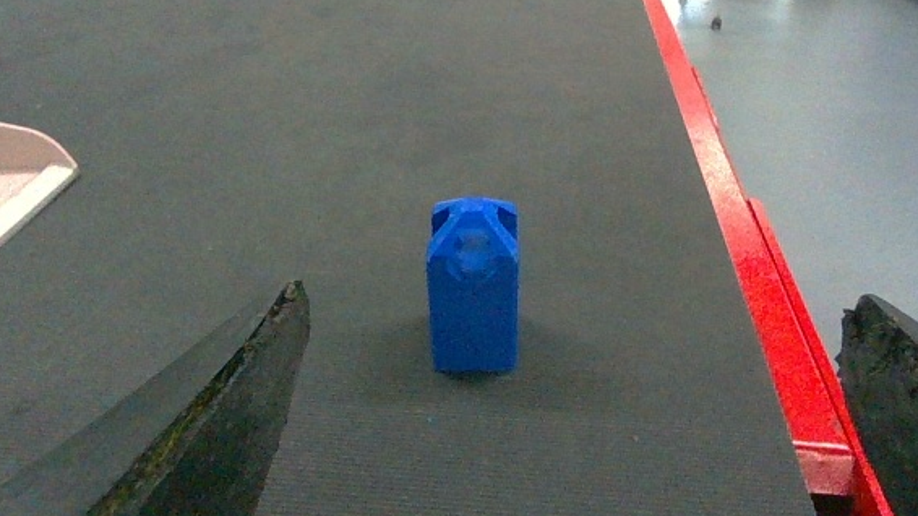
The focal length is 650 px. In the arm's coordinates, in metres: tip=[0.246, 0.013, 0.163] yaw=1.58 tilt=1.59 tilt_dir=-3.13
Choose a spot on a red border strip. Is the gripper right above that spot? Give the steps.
Red border strip: pixel (748, 249)
Where the gripper would land: below the picture
Error right in the picture: about 0.151 m
Error up in the picture: about 0.292 m
Picture right, in the arm's axes = (cos(yaw), sin(yaw)) = (cos(1.58), sin(1.58)) = (-0.009, 1.000)
Picture up, in the arm's axes = (-sin(yaw), cos(yaw)) = (-1.000, -0.009)
Move = error right * picture right + error up * picture up = 0.151 * (-0.009, 1.000) + 0.292 * (-1.000, -0.009) = (-0.293, 0.148) m
New position = tip + move = (0.246, 0.013) + (-0.293, 0.148) = (-0.047, 0.161) m
Length of the move = sqrt((-0.293)^2 + 0.148^2) = 0.328 m
Lined up (within 0.02 m)? 0.328 >= 0.02, so no
